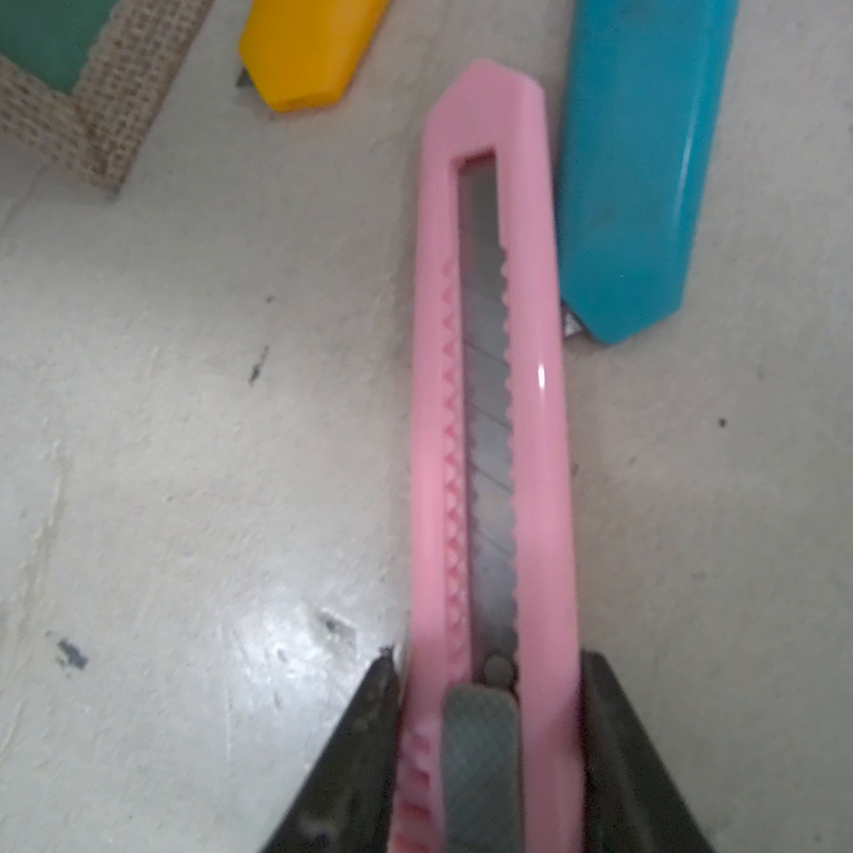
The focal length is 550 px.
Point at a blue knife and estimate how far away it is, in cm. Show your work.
Location: (637, 117)
Edge pixels: (564, 109), (713, 130)
Apparent size = √((713 - 564)² + (130 - 109)²) = 150 px
Physical size ≈ 2.6 cm
Distance from the camera = focal length × physical size / apparent size = 550 × 2.6 / 150 = 9.5 cm
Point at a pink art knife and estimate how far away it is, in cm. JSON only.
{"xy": [494, 411], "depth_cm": 9.4}
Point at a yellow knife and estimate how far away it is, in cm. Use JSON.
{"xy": [326, 9], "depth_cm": 10.5}
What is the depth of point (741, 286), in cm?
10.3
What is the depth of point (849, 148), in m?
0.102
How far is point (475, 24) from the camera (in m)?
0.110
